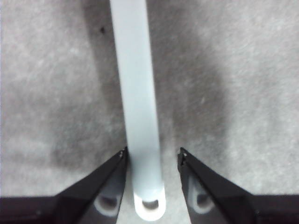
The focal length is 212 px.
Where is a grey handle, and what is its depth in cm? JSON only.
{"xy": [138, 93], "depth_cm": 11.6}
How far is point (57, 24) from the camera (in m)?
0.130
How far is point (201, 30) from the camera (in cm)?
13.8
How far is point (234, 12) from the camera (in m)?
0.140
